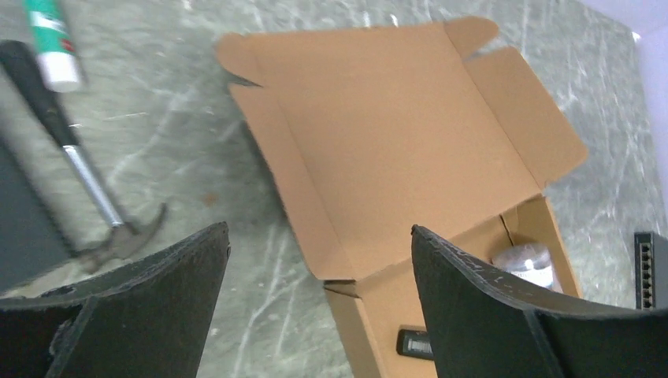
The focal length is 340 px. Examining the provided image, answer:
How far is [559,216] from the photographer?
0.481 metres

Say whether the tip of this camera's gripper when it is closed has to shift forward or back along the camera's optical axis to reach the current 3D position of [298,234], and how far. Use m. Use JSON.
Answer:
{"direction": "forward", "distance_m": 0.072}

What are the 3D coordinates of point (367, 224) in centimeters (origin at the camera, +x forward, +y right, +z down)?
(27.9, 2.8, 2.8)

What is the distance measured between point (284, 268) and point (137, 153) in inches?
5.86

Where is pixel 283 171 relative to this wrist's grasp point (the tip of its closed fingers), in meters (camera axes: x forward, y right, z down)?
(0.100, -0.030, -0.032)

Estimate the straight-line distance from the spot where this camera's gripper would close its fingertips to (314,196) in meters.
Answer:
0.116

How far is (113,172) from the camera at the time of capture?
0.251m

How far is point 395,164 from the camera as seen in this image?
0.313 metres

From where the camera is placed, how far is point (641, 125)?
25.17 inches

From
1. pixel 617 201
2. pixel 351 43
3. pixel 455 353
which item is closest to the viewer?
pixel 455 353

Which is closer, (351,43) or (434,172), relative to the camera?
(434,172)

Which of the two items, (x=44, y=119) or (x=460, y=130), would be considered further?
(x=460, y=130)

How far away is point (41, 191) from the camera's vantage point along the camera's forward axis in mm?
230

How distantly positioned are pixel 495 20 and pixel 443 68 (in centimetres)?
17.7

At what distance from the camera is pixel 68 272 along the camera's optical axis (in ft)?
0.752

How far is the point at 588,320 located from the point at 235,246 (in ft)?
0.863

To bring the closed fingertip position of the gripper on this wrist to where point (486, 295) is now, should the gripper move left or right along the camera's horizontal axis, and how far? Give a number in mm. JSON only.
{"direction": "right", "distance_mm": 41}

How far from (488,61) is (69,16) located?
41.3 centimetres

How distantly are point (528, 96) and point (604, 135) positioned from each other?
311 millimetres

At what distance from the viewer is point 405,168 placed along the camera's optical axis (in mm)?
316

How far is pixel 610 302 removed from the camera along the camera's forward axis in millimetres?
501

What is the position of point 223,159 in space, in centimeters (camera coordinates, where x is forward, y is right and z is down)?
(28.8, -9.3, -2.7)

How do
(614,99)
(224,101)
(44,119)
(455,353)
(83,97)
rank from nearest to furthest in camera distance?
(455,353)
(44,119)
(83,97)
(224,101)
(614,99)

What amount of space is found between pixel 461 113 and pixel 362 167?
15.0 centimetres

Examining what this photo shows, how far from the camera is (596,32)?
0.618m

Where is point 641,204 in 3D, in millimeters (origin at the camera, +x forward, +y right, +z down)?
(591, 542, 23)

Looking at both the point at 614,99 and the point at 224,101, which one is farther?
the point at 614,99
